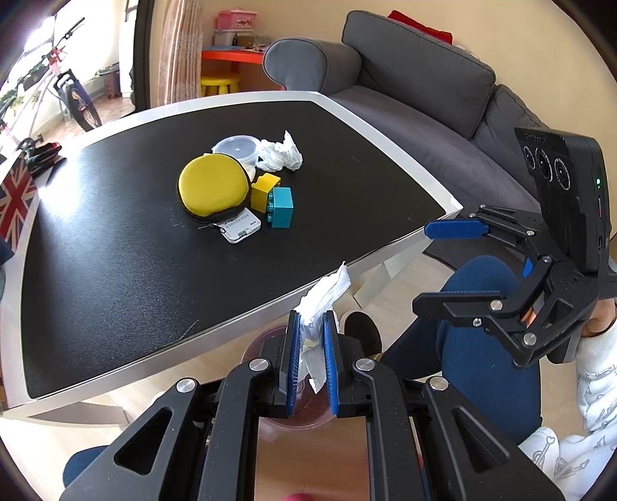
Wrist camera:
1. How far is point (x=176, y=212) from where the picture was taken?
9.0 inches
2. how far away is point (x=211, y=88) from the camera in this shot
42.2 inches
3. Point (x=356, y=325) vs point (x=374, y=150): is the first one nearer the camera?
No
4. What's the depth of point (x=250, y=390) in this frame?
2.6 inches
5. Estimate the distance between the camera and point (x=380, y=393).
2.5 inches
6. Is the separation between point (x=265, y=260) and the camera under 12 inches?
Yes
